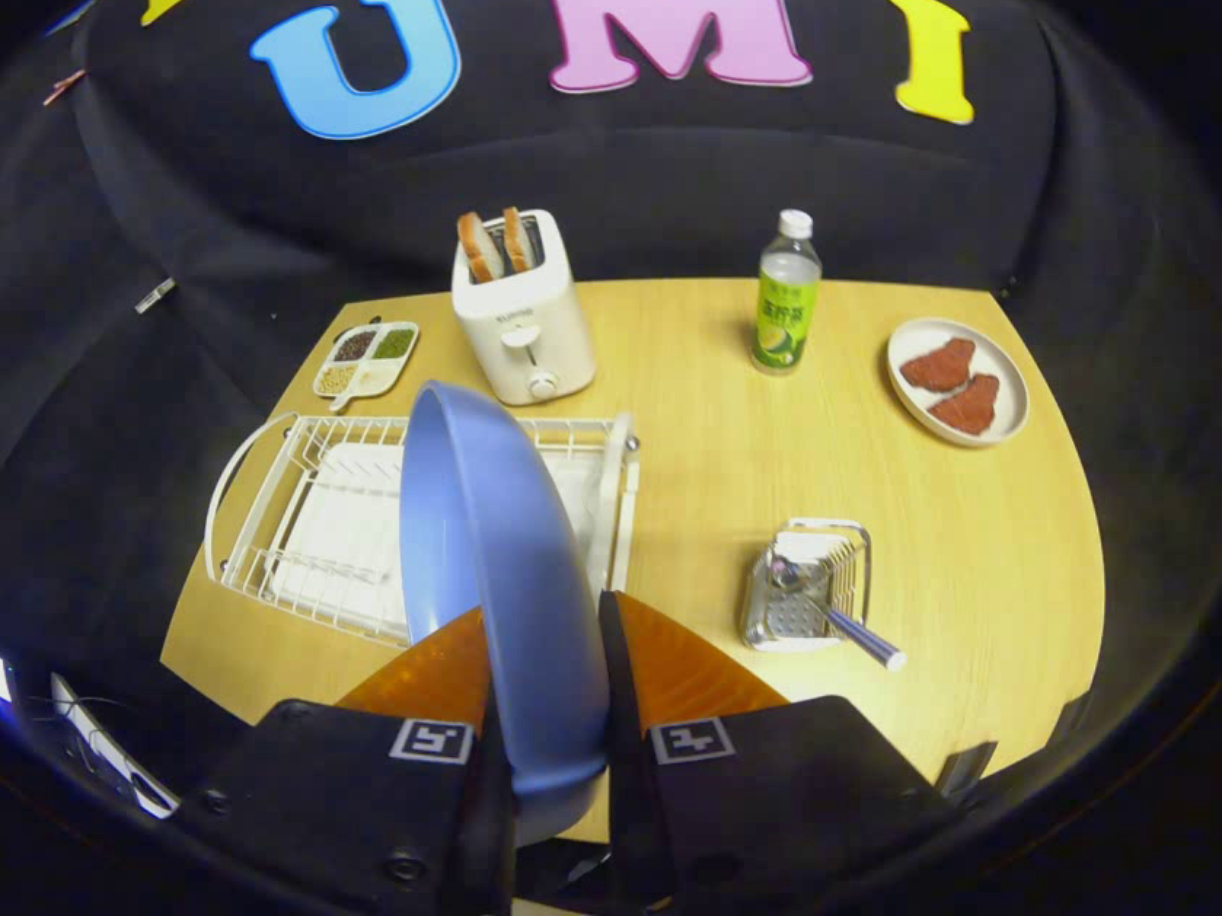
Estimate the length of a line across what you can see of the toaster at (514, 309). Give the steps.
True span: about 11.5 cm
Opposite edges: (462, 325), (576, 292)
Span in the image = sqrt((576 - 462)^2 + (325 - 292)^2) = 119 px
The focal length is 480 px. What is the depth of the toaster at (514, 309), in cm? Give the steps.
Depth = focal length * true span / span in the image = 480 * 11.5 / 119 = 46.4 cm
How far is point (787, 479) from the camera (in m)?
0.419
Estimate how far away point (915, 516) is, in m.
0.355
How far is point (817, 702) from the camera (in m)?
0.063
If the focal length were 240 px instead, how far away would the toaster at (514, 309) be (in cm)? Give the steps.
Depth = focal length * true span / span in the image = 240 * 11.5 / 119 = 23.2 cm
